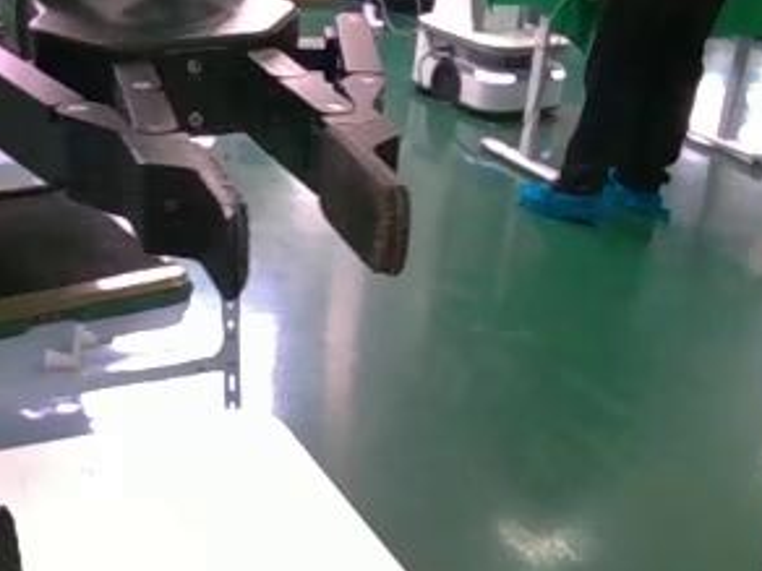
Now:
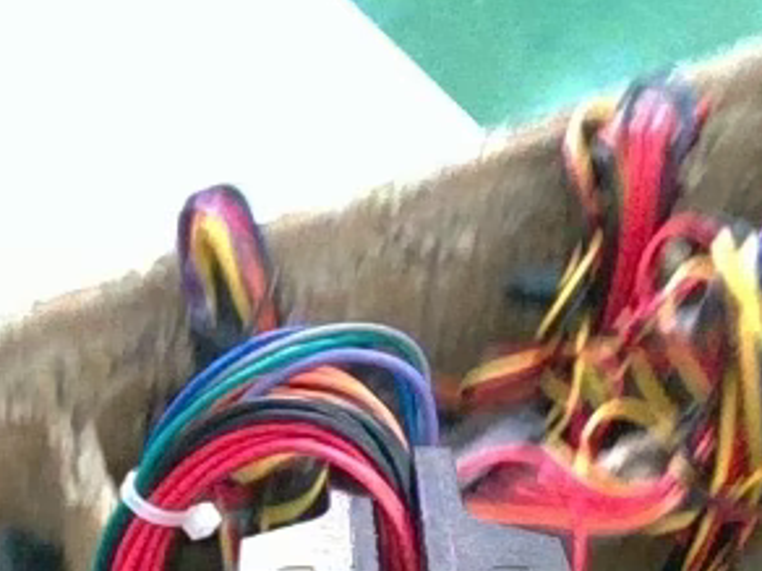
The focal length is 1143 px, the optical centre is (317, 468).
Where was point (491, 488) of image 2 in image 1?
out of view
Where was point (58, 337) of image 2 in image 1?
out of view
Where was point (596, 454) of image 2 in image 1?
out of view
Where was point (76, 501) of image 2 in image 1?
out of view
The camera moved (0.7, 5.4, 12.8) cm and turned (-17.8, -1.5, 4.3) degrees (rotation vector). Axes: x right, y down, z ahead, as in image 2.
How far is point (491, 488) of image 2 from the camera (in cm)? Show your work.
Same point in image 1: out of view, so can't triangulate
Depth by eye: about 25.4 cm
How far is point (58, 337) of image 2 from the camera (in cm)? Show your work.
Same point in image 1: out of view, so can't triangulate
Depth by eye: about 28.4 cm
